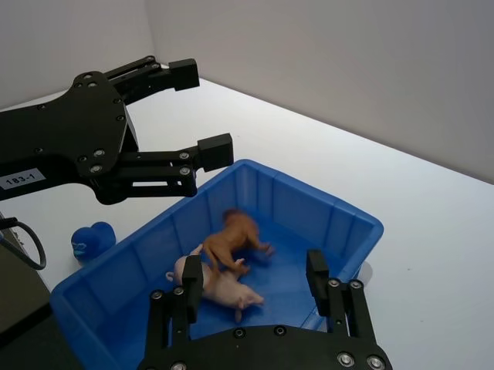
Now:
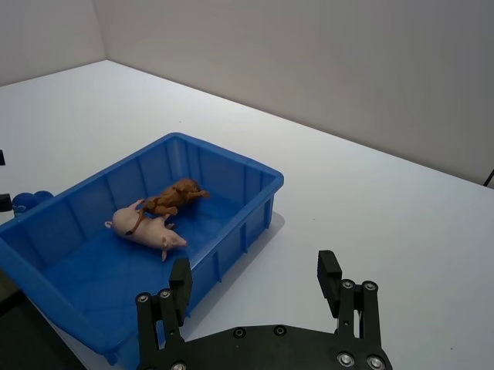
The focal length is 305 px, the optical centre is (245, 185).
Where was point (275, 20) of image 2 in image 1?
[355, 24]
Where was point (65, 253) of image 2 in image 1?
[127, 301]
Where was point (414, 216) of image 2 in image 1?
out of view
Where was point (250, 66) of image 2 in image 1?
[317, 75]
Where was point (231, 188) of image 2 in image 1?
[310, 228]
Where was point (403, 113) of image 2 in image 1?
out of view
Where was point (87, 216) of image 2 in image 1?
[151, 259]
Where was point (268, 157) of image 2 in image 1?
[343, 184]
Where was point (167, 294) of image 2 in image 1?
on the gripper
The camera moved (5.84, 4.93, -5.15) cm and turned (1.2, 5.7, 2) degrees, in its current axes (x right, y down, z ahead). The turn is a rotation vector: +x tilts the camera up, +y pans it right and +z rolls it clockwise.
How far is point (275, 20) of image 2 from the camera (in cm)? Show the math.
Same point in image 1: (355, 24)
Lens distortion: small
With the camera's turn undone = (355, 24) rotated by (-1.2, -5.7, -2) degrees = (316, 34)
Disparity in x = 316 - 275 = 41 px
Pixels from centre = 316 - 245 = 71 px
Depth = (focal length · move right - pixels from centre · move ahead) / disparity = (305 · 5.84 - 71 · (-5.15)) / 41 = (1781.2 - (-365.65)) / 41 = 2146.85 / 41 = 52.4 cm
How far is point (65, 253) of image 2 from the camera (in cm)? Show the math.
Same point in image 1: (127, 301)
Lens distortion: small
With the camera's turn undone = (127, 301) rotated by (-1.2, -5.7, -2) degrees = (94, 319)
Disparity in y = 319 - 253 = 66 px
Pixels from centre = 319 - 185 = 134 px
Depth = (focal length · move down - pixels from centre · move ahead) / disparity = (305 · 4.93 - 134 · (-5.15)) / 66 = (1503.65 - (-690.1)) / 66 = 2193.75 / 66 = 33.2 cm
